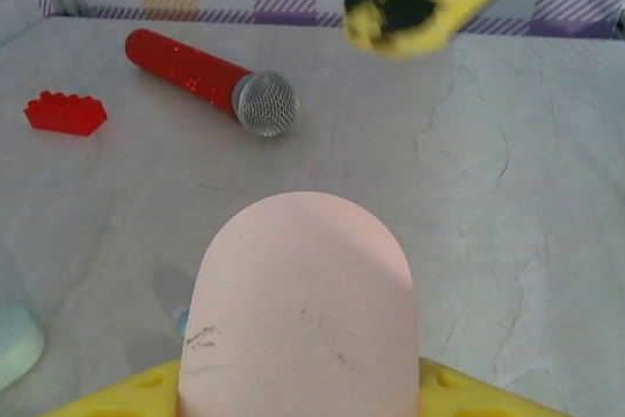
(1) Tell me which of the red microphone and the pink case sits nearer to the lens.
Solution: The pink case
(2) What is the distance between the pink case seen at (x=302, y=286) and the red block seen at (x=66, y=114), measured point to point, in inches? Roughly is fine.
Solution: Approximately 15 inches
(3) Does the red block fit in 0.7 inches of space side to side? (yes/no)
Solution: No
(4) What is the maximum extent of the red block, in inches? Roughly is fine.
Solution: Approximately 3 inches
